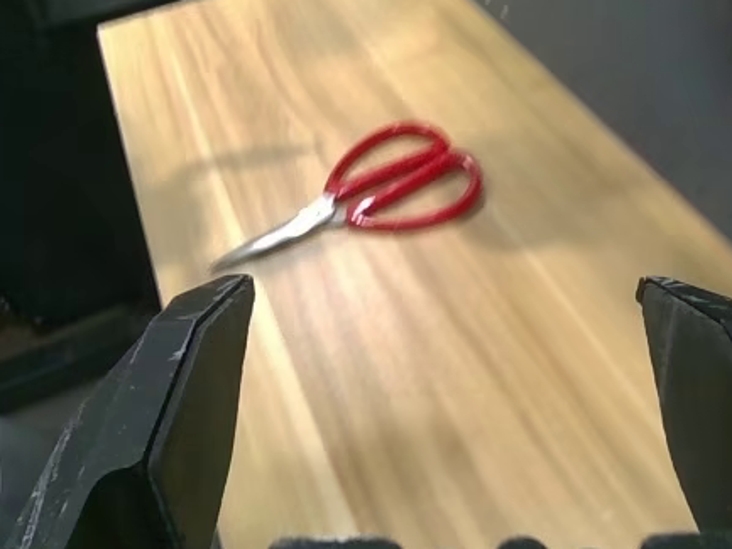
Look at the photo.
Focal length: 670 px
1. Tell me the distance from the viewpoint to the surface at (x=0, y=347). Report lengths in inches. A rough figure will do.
44 inches
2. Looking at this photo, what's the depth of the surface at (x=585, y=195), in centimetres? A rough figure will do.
38 centimetres
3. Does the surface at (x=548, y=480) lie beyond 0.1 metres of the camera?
yes
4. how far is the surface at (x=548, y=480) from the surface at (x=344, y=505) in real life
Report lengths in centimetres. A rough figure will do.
9 centimetres
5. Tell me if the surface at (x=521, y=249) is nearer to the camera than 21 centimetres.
no
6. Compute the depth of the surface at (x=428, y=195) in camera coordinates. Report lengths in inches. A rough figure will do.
16 inches
